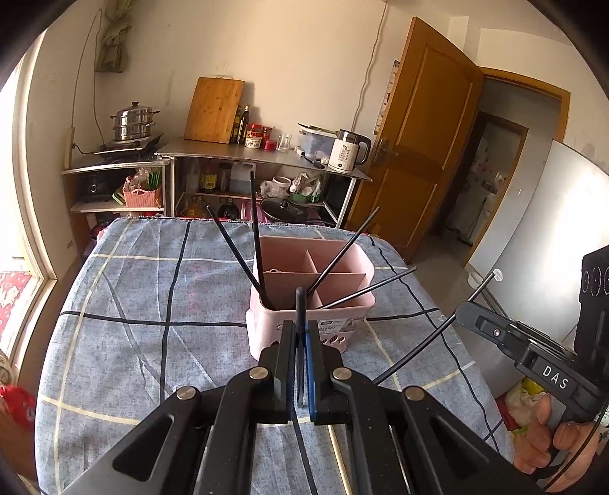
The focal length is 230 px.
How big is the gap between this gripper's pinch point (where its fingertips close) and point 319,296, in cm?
17.7

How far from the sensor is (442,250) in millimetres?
2668

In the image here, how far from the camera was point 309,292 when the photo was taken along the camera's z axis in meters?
0.288

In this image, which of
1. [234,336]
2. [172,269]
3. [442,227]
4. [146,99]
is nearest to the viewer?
[234,336]

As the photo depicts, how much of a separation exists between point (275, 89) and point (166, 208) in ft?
3.313

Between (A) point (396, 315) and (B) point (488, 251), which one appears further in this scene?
(B) point (488, 251)

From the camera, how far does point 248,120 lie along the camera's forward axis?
4.209 ft

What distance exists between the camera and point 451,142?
4.268 ft

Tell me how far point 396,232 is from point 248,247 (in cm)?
154.6

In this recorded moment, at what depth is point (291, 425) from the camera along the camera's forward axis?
0.775 feet

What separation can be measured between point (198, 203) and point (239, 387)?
63.04 inches

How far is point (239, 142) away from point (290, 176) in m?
0.449

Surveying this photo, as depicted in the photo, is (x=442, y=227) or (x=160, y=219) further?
(x=442, y=227)

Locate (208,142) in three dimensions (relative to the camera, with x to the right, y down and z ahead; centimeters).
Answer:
(-57.9, -76.5, 121.9)

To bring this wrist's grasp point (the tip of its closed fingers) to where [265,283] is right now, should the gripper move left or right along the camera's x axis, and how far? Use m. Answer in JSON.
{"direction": "left", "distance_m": 0.041}

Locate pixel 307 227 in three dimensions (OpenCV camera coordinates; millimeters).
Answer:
(15, -103, 614)

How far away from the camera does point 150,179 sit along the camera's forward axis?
996 mm

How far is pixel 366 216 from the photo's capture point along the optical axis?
1.583 metres

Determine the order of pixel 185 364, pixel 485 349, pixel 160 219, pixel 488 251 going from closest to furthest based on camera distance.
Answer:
pixel 185 364, pixel 160 219, pixel 485 349, pixel 488 251

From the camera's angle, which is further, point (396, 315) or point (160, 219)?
point (160, 219)

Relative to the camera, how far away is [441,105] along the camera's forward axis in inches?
43.00

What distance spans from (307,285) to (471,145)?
3.352 metres

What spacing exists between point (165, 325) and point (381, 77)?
191.4 cm

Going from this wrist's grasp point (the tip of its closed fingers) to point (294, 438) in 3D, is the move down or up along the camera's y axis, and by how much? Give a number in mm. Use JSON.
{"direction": "down", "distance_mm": 168}

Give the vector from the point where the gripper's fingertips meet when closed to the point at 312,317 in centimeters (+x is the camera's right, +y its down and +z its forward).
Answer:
(1.2, 2.3, 13.0)

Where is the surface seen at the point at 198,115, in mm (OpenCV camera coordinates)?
(-648, -947, 1133)

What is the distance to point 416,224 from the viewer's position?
1749 mm
